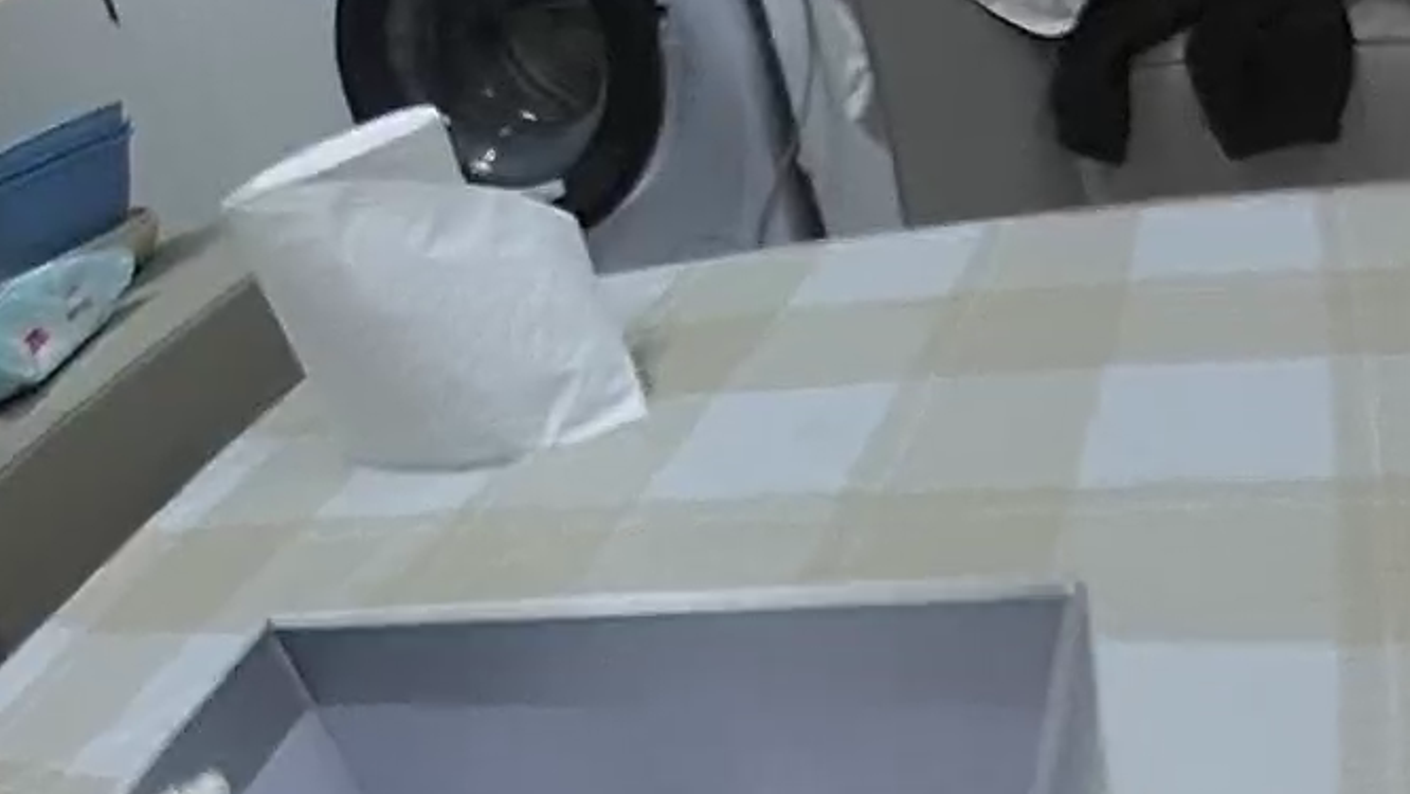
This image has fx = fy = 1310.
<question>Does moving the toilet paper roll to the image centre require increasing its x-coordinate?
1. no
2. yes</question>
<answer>2</answer>
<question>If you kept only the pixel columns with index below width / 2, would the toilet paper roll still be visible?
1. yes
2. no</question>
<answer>1</answer>
